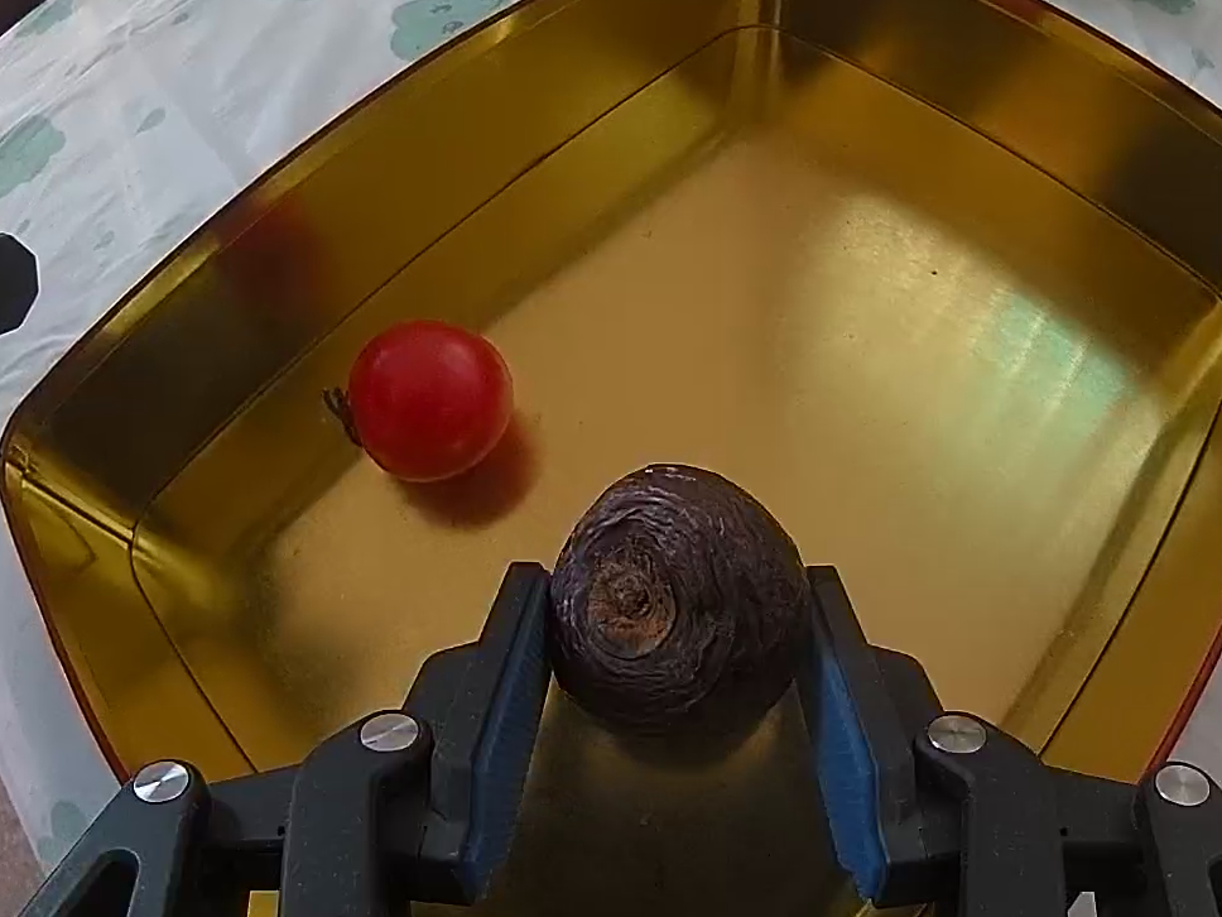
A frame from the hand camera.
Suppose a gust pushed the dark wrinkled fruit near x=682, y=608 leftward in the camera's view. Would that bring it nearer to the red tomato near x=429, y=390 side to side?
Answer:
yes
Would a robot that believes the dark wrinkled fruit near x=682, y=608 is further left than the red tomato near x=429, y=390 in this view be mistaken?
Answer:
yes
